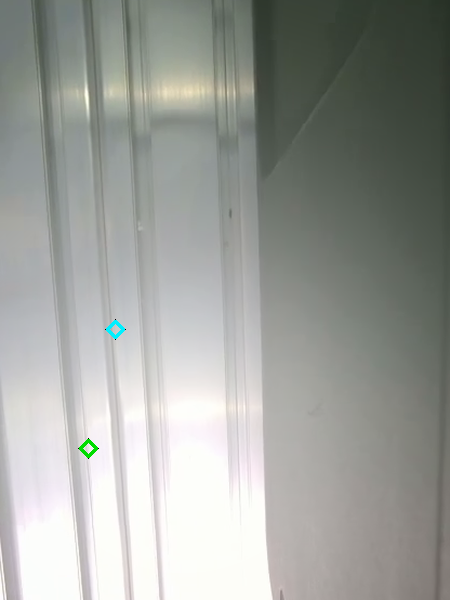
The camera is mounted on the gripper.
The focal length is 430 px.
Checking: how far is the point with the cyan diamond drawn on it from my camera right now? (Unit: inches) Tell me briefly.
Depth: 6.6 in.
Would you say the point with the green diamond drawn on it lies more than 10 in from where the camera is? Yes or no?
No
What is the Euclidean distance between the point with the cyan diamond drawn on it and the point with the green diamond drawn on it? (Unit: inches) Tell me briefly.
Estimated: 1.9 in.
